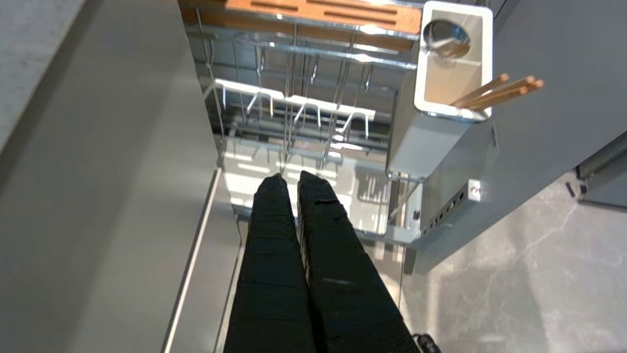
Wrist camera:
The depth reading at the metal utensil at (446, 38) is 0.438 metres.
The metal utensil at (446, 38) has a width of 0.053 metres.
